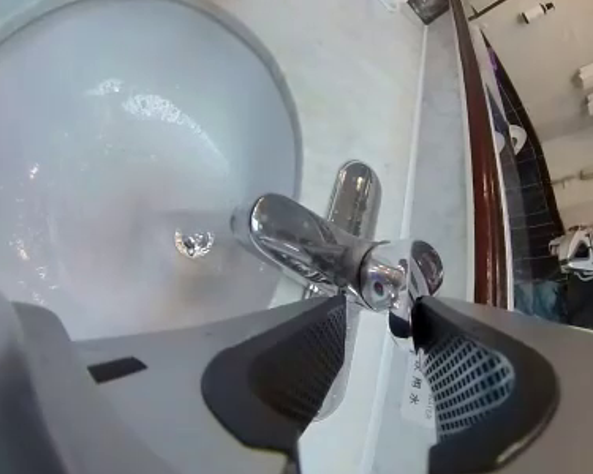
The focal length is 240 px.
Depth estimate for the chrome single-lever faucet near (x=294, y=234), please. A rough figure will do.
13 cm
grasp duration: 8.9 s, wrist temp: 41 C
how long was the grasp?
8.9 s
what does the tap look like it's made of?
It looks like shiny chrome-plated metal.
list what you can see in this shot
A white basin with a drain, a chrome faucet, a pale countertop, a label with printed characters, a dark reddish-brown trim strip, a mirror-like area on the right and the two black gripper fingers.
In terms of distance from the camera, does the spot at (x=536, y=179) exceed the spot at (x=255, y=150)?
yep
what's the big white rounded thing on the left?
It's a sink basin.
